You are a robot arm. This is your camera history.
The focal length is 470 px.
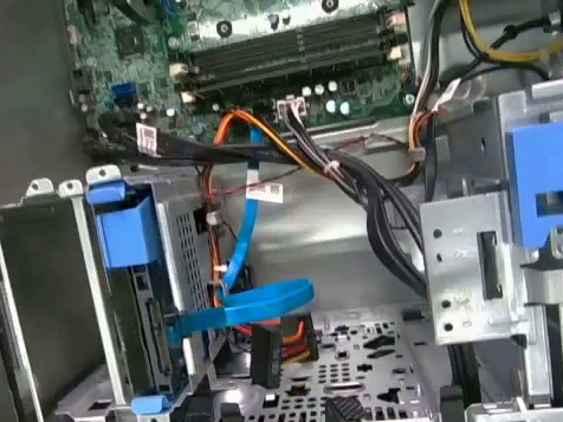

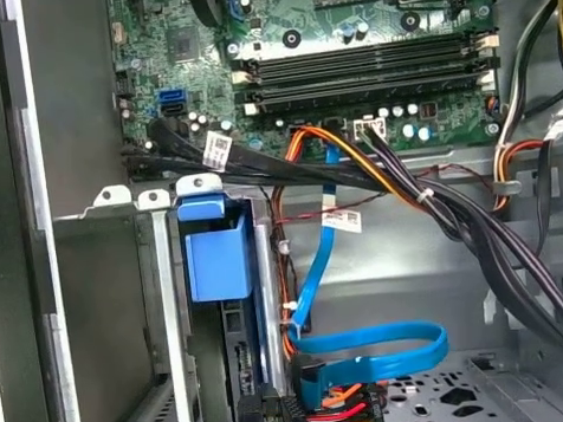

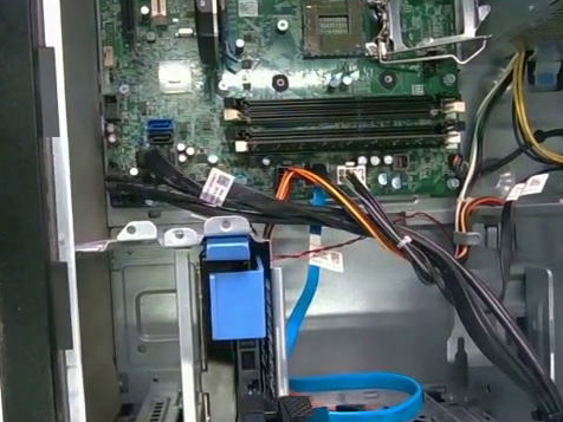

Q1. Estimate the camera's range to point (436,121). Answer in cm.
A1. 33.7

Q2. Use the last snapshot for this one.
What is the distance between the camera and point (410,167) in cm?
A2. 33.9

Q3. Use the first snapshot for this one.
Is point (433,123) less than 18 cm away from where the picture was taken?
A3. no

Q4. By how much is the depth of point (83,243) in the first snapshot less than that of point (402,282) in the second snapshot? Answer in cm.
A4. 11.1

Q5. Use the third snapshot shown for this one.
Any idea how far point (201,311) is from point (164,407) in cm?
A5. 15.2

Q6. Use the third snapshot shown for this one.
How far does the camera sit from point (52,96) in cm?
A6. 16.3

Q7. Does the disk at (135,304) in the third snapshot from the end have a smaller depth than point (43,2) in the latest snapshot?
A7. no

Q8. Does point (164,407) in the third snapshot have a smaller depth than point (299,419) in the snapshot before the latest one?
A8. no

